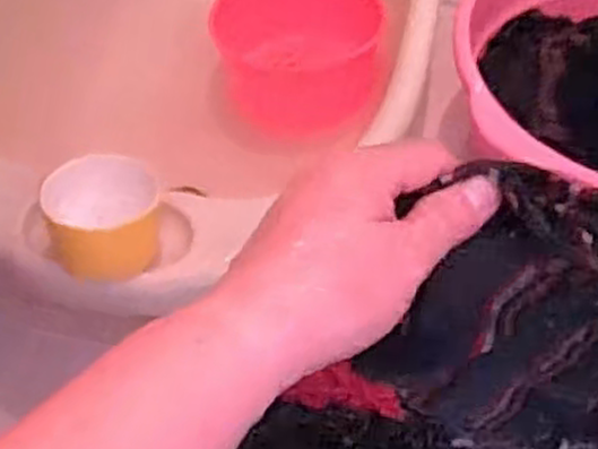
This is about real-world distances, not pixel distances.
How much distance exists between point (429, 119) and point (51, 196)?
1.840ft

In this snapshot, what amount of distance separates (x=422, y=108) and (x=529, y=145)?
11.12 inches

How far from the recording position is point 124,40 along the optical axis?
1133 mm

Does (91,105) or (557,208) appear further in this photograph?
(91,105)

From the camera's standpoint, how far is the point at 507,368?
42.1 centimetres

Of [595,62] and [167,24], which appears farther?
[167,24]

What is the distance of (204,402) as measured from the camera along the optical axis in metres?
0.289

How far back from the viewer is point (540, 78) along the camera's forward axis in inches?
38.93

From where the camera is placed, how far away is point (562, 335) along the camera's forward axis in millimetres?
410

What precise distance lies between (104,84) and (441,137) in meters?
0.435

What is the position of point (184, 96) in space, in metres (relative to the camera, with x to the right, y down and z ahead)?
(-0.154, -0.172, 1.182)

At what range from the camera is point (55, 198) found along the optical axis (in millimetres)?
681

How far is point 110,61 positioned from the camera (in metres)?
1.129

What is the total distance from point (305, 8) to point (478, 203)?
0.701m

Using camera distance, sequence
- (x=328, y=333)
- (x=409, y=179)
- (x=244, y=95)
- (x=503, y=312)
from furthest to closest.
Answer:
1. (x=244, y=95)
2. (x=503, y=312)
3. (x=409, y=179)
4. (x=328, y=333)

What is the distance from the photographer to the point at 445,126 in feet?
3.592

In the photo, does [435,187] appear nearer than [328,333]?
No

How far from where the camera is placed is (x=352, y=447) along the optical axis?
717mm

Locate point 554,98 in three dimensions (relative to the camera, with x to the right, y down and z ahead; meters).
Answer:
(0.279, -0.137, 0.964)

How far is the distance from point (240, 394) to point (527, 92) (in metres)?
0.799

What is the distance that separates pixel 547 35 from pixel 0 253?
25.21 inches

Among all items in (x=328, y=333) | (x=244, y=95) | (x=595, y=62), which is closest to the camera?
(x=328, y=333)

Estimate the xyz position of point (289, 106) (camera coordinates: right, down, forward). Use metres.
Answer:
(-0.011, -0.143, 1.069)
